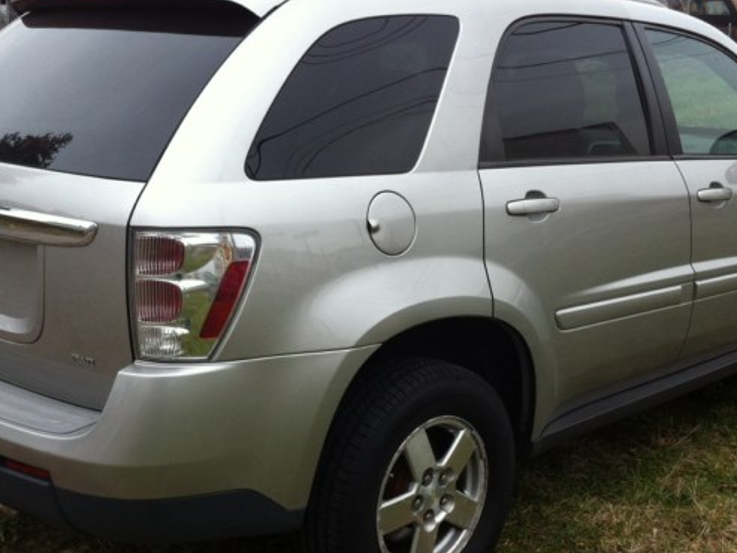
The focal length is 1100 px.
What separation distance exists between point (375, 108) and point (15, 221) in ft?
3.09

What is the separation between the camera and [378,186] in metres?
2.75

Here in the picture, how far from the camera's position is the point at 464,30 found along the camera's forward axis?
3.14 meters

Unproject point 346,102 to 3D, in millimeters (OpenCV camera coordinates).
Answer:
(-57, -445, 2801)

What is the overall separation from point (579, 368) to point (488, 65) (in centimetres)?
96

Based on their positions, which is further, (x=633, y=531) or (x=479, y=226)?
(x=633, y=531)

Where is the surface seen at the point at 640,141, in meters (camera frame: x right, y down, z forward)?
(0.90, -0.45, 3.62)

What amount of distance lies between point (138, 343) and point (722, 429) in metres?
2.75

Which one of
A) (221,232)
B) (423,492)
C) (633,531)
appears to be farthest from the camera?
(633,531)

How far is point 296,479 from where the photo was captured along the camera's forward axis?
8.60 ft

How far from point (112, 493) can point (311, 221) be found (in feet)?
2.51

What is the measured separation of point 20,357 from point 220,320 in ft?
1.99

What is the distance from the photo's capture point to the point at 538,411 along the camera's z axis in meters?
3.25

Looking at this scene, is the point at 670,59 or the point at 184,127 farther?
the point at 670,59

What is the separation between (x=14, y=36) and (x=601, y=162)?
5.97ft

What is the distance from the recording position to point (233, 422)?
8.18 ft

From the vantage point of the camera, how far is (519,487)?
3853 millimetres

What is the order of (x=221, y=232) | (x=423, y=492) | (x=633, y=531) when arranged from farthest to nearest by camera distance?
(x=633, y=531) > (x=423, y=492) > (x=221, y=232)

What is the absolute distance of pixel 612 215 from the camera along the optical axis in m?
3.37

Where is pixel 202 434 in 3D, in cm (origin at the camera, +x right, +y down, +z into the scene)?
(-37, 35, 247)

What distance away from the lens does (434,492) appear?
293 cm

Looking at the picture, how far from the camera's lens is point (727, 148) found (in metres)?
4.01

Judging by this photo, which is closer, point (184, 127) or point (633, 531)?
point (184, 127)
